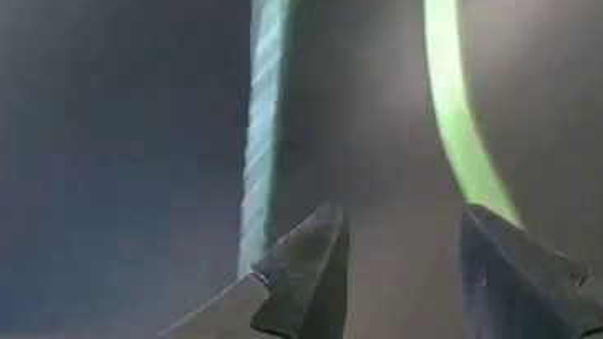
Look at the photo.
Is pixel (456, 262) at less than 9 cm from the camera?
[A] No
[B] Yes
A
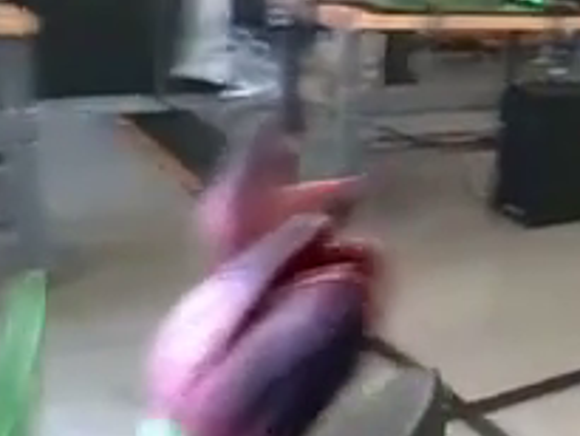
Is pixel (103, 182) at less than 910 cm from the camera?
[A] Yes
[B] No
A
